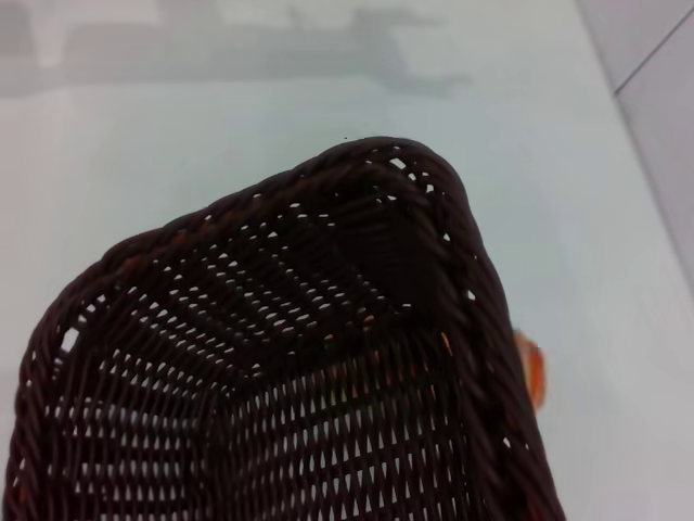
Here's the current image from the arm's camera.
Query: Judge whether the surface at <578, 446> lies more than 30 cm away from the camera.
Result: yes
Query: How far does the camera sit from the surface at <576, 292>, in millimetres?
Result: 503 mm
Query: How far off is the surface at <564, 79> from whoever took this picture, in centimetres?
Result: 63.1 cm
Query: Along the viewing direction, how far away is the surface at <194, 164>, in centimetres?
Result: 45.8 cm
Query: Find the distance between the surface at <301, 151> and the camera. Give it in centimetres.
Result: 48.6 cm
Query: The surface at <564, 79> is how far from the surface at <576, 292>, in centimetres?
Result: 23.7 cm
